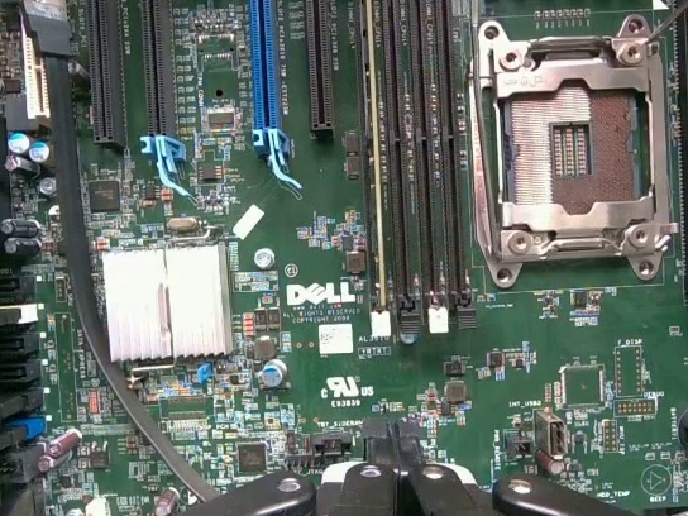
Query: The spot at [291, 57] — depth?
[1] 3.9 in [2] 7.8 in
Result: 2
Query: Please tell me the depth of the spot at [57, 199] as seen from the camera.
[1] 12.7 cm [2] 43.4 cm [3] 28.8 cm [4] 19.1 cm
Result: 4
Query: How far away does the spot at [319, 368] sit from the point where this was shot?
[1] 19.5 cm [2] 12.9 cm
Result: 1
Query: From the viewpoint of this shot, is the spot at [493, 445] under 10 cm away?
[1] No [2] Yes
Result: 1
